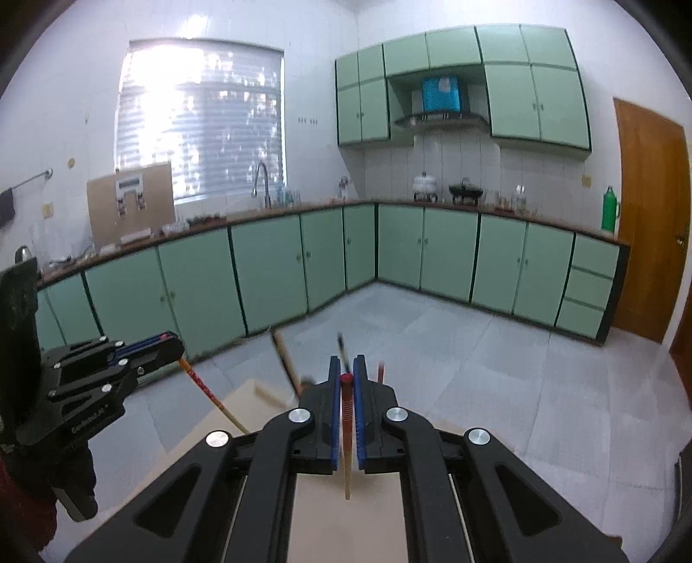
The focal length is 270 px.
(1) How distant is the spot at pixel (390, 148) from the spot at pixel (427, 237), in centimeters? Just the number.
Solution: 122
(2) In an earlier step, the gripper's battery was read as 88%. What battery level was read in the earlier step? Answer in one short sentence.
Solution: The battery level was read as 88%.
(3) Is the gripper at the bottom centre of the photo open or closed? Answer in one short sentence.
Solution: The gripper is nearly closed, with a thin stick between its jaws.
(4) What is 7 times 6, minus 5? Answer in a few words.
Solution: It is 37.
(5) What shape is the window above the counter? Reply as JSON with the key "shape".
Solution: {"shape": "rectangle"}
(6) Any idea how far the spot at pixel (161, 118) is from the table at (346, 520), in centimeters? Just the number.
Solution: 219
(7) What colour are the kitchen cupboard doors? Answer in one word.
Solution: Green
